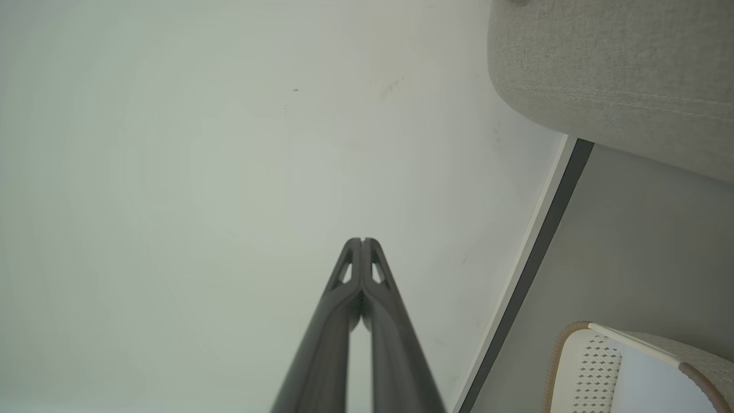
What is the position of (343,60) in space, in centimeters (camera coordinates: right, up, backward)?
(-3.4, 28.5, -46.5)

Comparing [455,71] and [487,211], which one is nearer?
[455,71]

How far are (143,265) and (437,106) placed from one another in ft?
2.374

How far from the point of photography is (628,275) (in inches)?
18.47

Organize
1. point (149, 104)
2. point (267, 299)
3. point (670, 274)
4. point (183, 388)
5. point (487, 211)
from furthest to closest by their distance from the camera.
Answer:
point (183, 388) → point (267, 299) → point (487, 211) → point (149, 104) → point (670, 274)

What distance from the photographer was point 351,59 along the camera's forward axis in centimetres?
46.5

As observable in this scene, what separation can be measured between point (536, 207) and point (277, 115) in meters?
0.572

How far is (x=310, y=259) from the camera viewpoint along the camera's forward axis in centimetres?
64.4

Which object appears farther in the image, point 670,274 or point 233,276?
point 233,276

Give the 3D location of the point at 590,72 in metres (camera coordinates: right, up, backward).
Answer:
(0.168, 0.115, -0.195)

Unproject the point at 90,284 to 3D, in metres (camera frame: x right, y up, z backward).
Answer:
(-0.655, -0.133, -0.642)

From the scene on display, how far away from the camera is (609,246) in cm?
50.9

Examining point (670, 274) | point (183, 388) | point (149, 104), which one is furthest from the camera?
point (183, 388)

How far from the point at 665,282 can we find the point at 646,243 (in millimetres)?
69

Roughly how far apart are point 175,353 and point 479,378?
911 mm

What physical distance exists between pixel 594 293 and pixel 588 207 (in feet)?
0.579

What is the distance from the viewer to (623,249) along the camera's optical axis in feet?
1.585

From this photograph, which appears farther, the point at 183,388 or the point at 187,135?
the point at 183,388

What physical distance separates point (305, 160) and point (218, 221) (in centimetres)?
23.5

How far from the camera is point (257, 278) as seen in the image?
0.664 meters

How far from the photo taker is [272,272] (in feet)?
2.154

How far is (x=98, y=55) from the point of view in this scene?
437 millimetres

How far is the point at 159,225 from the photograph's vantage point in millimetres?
585
